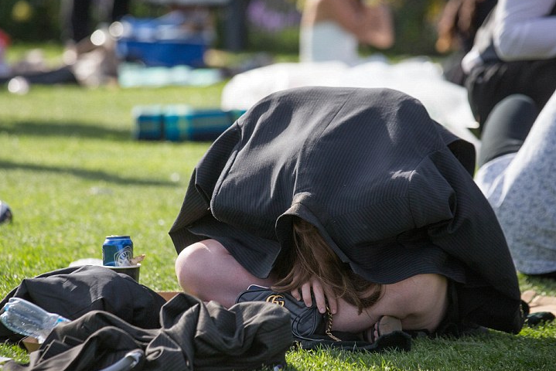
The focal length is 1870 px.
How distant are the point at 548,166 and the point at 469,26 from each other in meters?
5.97

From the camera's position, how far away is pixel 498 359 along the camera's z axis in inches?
232

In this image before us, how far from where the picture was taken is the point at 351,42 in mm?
19266

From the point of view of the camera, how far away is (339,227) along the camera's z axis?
5695 mm

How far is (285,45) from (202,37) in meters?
8.99

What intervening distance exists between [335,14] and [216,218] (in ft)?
41.4

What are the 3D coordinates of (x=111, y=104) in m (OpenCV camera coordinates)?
(-1.73, -0.84, 19.49)

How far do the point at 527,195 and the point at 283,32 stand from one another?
2949cm

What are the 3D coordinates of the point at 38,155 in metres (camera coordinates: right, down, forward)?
(-1.71, -0.21, 13.31)

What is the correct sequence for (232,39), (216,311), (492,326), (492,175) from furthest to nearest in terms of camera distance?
(232,39), (492,175), (492,326), (216,311)

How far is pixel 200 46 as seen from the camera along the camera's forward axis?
24911 mm

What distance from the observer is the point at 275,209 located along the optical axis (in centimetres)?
590

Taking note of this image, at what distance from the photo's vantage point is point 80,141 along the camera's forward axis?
48.8 feet

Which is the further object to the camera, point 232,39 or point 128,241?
point 232,39

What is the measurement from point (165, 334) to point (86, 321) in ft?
0.74

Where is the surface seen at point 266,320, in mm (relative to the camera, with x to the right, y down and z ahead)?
(-32, 377, 5230)

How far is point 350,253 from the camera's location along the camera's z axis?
5.80 meters

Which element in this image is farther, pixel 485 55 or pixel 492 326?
pixel 485 55

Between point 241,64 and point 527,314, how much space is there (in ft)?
60.1

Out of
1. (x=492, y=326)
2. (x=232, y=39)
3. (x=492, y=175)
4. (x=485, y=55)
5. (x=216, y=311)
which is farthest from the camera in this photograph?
(x=232, y=39)

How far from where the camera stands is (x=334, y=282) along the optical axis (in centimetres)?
595

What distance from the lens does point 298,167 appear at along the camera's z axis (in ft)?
19.1

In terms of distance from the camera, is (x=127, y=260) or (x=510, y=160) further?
(x=510, y=160)
